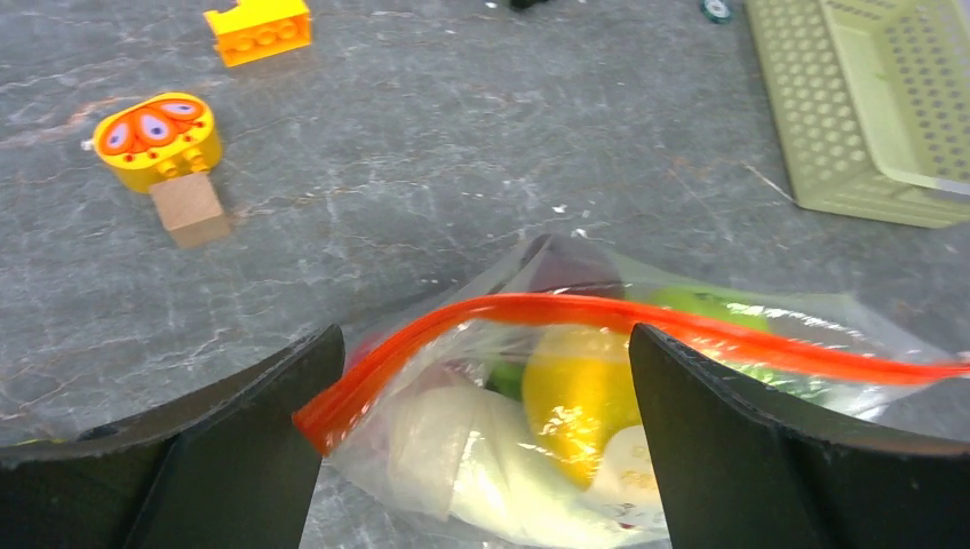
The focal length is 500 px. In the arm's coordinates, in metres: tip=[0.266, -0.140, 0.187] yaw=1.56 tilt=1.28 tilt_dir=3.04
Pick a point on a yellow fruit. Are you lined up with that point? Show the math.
Yellow fruit: pixel (577, 380)
Where the gripper would land if lowered vertically: (484, 339)
Error right in the image ≈ 0.043 m
Error up in the image ≈ -0.006 m
Image right, in the arm's axes = (cos(yaw), sin(yaw)) = (cos(1.56), sin(1.56)) = (0.011, 1.000)
Image up, in the arm's axes = (-sin(yaw), cos(yaw)) = (-1.000, 0.011)
Move = error right × image right + error up × image up = 0.043 × (0.011, 1.000) + (-0.006) × (-1.000, 0.011) = (0.006, 0.043) m
Goal = tip + move = (0.266, -0.140) + (0.006, 0.043) = (0.272, -0.097) m
Length of the move = √(0.006² + 0.043²) = 0.043 m
Lined up (within 0.02 m)? 0.043 ≥ 0.02, so no
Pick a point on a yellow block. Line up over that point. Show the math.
Yellow block: pixel (156, 140)
Where the gripper would land if lowered vertically: (484, 339)
Error right in the image ≈ -0.159 m
Error up in the image ≈ 0.141 m
Image right, in the arm's axes = (cos(yaw), sin(yaw)) = (cos(1.56), sin(1.56)) = (0.011, 1.000)
Image up, in the arm's axes = (-sin(yaw), cos(yaw)) = (-1.000, 0.011)
Move = error right × image right + error up × image up = -0.159 × (0.011, 1.000) + 0.141 × (-1.000, 0.011) = (-0.143, -0.157) m
Goal = tip + move = (0.266, -0.140) + (-0.143, -0.157) = (0.123, -0.297) m
Length of the move = √((-0.143)² + (-0.157)²) = 0.212 m
Lined up before the move (within 0.02 m)? 0.212 ≥ 0.02, so no
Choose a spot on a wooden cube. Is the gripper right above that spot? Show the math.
Wooden cube: pixel (183, 195)
Where the gripper would land if lowered vertically: (484, 339)
Error right in the image ≈ -0.139 m
Error up in the image ≈ 0.110 m
Image right, in the arm's axes = (cos(yaw), sin(yaw)) = (cos(1.56), sin(1.56)) = (0.011, 1.000)
Image up, in the arm's axes = (-sin(yaw), cos(yaw)) = (-1.000, 0.011)
Move = error right × image right + error up × image up = -0.139 × (0.011, 1.000) + 0.110 × (-1.000, 0.011) = (-0.112, -0.138) m
Goal = tip + move = (0.266, -0.140) + (-0.112, -0.138) = (0.154, -0.278) m
Length of the move = √((-0.112)² + (-0.138)²) = 0.178 m
Lined up (within 0.02 m)? 0.178 ≥ 0.02, so no
